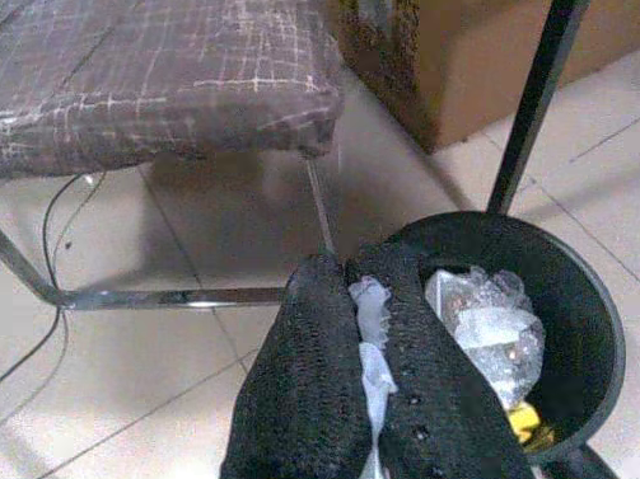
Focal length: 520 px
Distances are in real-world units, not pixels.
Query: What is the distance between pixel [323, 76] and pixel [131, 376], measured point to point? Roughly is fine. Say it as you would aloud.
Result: fifty-three centimetres
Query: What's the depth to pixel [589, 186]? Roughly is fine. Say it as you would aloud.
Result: eighty centimetres
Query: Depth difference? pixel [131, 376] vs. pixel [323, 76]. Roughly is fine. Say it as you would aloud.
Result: thirty-three centimetres
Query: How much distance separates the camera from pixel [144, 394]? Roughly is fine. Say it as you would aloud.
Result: seventy-one centimetres
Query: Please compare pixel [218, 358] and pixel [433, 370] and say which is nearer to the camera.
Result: pixel [433, 370]
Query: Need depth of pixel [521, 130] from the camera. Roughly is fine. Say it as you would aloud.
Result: fifty-nine centimetres
